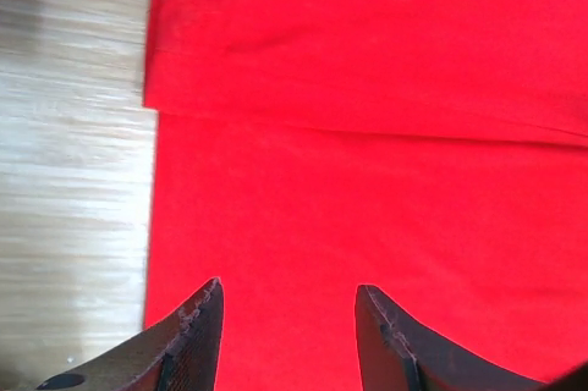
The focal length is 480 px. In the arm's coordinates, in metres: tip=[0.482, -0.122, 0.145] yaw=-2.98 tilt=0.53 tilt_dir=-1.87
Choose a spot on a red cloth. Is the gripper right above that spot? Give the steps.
Red cloth: pixel (444, 121)
Where the gripper would land: (232, 172)
Gap right in the image ≈ 0.126 m
Gap up in the image ≈ 0.024 m
Image right, in the arm's axes = (cos(yaw), sin(yaw)) = (cos(-2.98), sin(-2.98)) = (-0.987, -0.161)
Image up, in the arm's axes = (-sin(yaw), cos(yaw)) = (0.161, -0.987)
Move = gap right × image right + gap up × image up = 0.126 × (-0.987, -0.161) + 0.024 × (0.161, -0.987) = (-0.120, -0.044) m
New position = tip + move = (0.482, -0.122) + (-0.120, -0.044) = (0.362, -0.166) m
Distance to move = √((-0.120)² + (-0.044)²) = 0.128 m
Lined up (within 0.02 m)? 0.128 ≥ 0.02, so no
